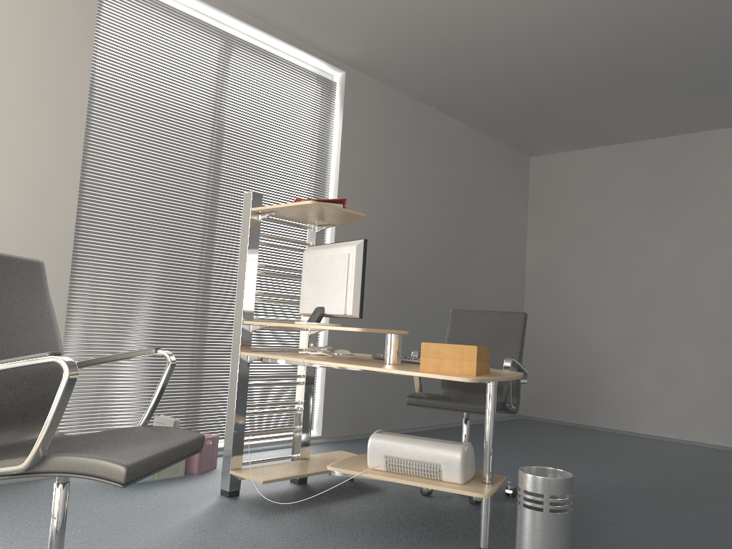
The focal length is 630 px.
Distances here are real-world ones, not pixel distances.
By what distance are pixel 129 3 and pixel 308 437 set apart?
277 centimetres

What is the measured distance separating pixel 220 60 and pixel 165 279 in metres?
1.54

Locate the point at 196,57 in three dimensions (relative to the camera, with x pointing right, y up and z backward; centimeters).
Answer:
(-111, 142, -415)

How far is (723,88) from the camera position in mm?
5118

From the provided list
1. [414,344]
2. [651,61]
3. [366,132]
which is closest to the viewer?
[651,61]

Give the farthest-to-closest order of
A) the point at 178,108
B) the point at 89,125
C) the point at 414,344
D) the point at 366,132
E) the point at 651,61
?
the point at 414,344 → the point at 366,132 → the point at 651,61 → the point at 178,108 → the point at 89,125

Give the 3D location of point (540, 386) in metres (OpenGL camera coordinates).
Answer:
(1.92, -1.24, -7.00)

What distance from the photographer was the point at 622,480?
4.16m

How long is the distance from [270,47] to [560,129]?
3.12 metres

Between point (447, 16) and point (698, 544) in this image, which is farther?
point (447, 16)

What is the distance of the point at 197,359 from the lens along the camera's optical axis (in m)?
4.13

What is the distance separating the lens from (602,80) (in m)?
5.10

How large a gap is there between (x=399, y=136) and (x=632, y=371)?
10.9 ft

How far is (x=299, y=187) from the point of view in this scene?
15.7 feet

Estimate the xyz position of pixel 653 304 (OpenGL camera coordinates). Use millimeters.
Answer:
(2853, -294, -6287)

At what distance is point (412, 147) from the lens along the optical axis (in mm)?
5720

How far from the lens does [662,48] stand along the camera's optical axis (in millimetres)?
4485

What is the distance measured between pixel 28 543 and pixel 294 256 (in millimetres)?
2725

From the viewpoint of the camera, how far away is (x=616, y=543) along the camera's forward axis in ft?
9.32

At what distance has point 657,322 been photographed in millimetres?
6247

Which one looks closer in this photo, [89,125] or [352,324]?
[89,125]

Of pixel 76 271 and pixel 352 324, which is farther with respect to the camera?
pixel 352 324

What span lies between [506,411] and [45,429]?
2555 millimetres
